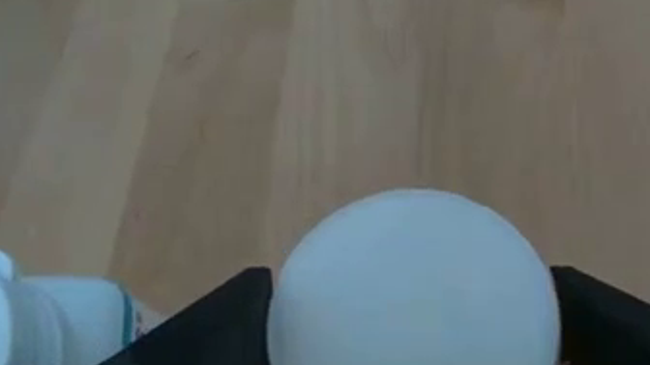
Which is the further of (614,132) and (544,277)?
(614,132)

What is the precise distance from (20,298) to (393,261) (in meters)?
0.06

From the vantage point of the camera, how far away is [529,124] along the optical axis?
0.18 m

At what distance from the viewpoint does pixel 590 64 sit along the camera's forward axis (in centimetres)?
18.8

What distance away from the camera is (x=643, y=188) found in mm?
164

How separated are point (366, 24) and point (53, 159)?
0.12m

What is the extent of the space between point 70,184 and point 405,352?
15.8 cm

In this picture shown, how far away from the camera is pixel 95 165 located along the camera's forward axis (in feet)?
0.70

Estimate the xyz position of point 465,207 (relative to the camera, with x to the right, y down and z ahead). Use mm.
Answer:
(23, 4, 100)

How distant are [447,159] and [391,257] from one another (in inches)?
3.55

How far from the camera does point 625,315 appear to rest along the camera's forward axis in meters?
0.08

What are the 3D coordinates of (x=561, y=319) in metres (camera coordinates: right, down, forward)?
(0.037, 0.021, 0.095)

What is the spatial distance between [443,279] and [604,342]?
24mm

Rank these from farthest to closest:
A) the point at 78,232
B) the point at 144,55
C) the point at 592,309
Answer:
the point at 144,55 > the point at 78,232 > the point at 592,309

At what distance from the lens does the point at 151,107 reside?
22.2 centimetres

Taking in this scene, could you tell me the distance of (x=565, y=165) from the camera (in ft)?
0.57

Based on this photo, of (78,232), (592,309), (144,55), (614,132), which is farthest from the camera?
(144,55)

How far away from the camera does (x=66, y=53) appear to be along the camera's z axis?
248 millimetres

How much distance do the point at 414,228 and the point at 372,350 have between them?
2.1cm

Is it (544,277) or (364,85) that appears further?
(364,85)

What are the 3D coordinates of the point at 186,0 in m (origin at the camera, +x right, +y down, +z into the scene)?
(-0.054, -0.071, 0.248)

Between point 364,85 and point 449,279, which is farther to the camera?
point 364,85

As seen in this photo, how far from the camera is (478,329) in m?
0.09
